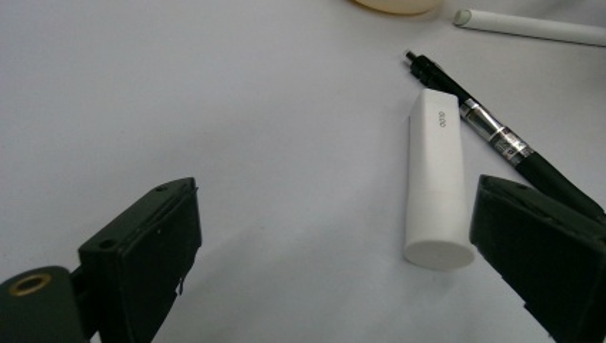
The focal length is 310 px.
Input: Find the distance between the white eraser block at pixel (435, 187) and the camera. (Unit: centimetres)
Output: 12.4 centimetres
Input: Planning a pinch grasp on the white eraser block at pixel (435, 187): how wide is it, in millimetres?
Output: 22 millimetres
